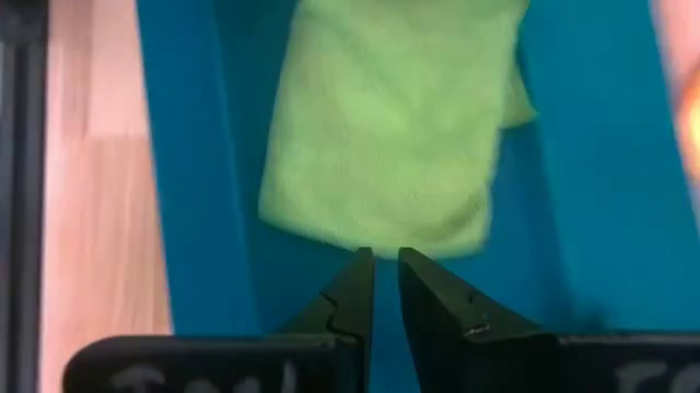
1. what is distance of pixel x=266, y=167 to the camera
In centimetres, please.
17.7 cm.
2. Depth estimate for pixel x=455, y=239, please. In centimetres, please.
17.9 cm.
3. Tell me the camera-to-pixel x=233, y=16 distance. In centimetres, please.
18.4 cm.
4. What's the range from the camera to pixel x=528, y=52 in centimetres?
19.1 cm.
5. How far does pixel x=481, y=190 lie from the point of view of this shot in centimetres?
18.1 cm.
